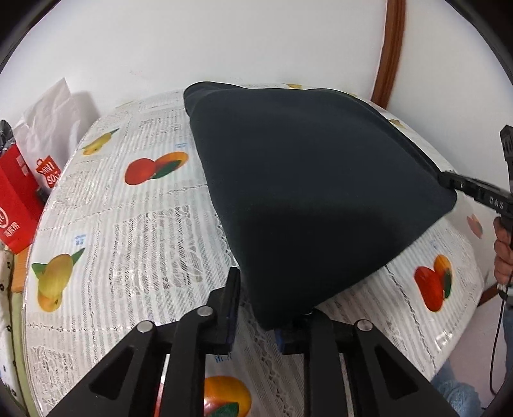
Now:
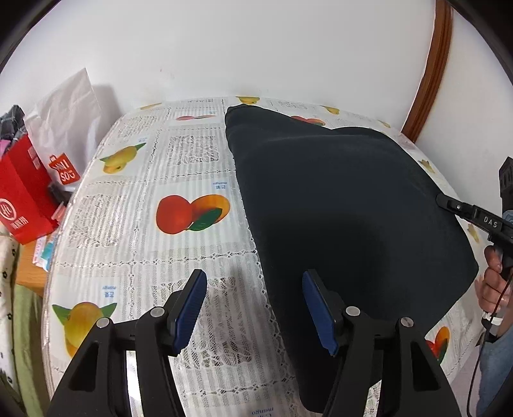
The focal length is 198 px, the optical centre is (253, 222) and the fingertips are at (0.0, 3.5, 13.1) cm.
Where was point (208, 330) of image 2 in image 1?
[159, 253]
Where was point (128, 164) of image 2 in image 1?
[104, 145]
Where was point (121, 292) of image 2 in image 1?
[89, 237]
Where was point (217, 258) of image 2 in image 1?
[173, 193]
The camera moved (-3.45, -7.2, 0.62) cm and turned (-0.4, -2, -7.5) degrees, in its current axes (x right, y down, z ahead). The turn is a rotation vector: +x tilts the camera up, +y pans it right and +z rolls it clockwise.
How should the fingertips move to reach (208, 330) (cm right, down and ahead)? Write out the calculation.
Same point in image 1: (159, 253)
Lens distortion: too large to triangulate
Estimated depth ≈ 13.7 cm
Right of the camera ≈ -3.6 cm
Down from the camera ≈ 8.6 cm
Offset = (right, down, depth) - fingertips = (-3.6, 8.6, 13.7) - (0.0, 3.5, 13.1) = (-3.6, 5.1, 0.6) cm
Between the fingers? no
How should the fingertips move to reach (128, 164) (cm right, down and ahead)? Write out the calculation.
Same point in image 1: (104, 145)
Lens distortion: too large to triangulate
Estimated depth ≈ 24.1 cm
Right of the camera ≈ -18.6 cm
Down from the camera ≈ -8.7 cm
Offset = (right, down, depth) - fingertips = (-18.6, -8.7, 24.1) - (0.0, 3.5, 13.1) = (-18.6, -12.2, 11.0) cm
Between the fingers? no
